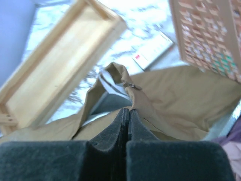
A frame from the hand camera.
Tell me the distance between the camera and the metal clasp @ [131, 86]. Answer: 172 millimetres
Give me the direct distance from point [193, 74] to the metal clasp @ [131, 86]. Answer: 304 millimetres
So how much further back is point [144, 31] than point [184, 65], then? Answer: 88 millimetres
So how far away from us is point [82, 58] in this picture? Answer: 534 millimetres
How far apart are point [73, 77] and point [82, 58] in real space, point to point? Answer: 70 millimetres
